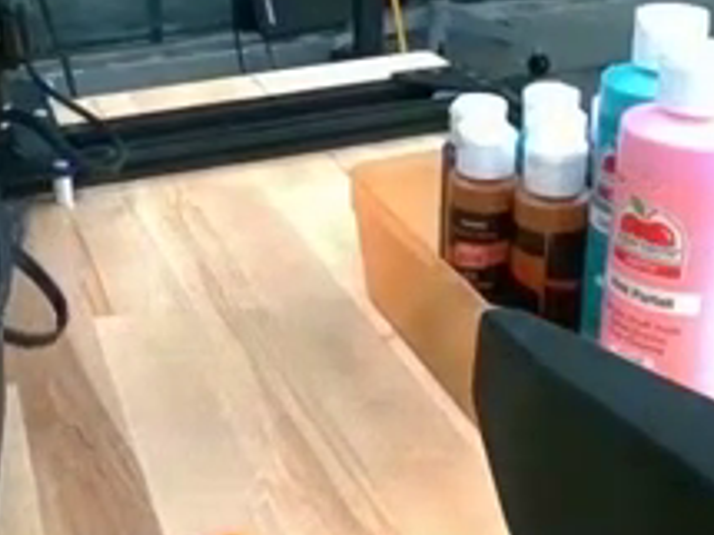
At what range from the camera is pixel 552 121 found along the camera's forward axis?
0.518 m

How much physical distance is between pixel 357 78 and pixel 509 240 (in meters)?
0.364

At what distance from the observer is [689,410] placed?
0.288 feet

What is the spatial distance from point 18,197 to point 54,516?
1.054 feet

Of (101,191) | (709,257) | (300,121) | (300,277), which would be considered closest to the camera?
(709,257)

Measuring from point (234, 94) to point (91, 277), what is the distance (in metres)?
0.285

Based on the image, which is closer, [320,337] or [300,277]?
[320,337]

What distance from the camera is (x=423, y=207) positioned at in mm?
567

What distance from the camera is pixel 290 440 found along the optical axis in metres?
0.468

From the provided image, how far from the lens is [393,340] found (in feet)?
1.772

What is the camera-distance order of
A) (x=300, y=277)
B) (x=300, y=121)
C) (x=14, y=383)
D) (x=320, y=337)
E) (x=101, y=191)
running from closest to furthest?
(x=14, y=383), (x=320, y=337), (x=300, y=277), (x=101, y=191), (x=300, y=121)

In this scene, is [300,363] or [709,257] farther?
[300,363]

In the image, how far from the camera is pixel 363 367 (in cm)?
52.2

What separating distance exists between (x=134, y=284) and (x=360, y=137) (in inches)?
9.58

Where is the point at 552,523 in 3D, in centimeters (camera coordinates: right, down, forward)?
(1.6, 2.1, 9.6)

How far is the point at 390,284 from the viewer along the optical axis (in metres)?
0.538

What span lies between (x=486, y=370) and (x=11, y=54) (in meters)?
0.596

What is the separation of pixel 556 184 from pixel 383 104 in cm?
32.1

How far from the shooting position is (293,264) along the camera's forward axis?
0.608 metres

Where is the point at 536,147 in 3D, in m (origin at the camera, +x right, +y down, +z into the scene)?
(0.078, -0.055, 0.503)

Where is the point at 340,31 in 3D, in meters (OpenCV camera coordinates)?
(-0.064, -0.811, 3.697)

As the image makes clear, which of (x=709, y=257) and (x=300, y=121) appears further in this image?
(x=300, y=121)

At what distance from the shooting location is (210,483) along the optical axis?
441 mm
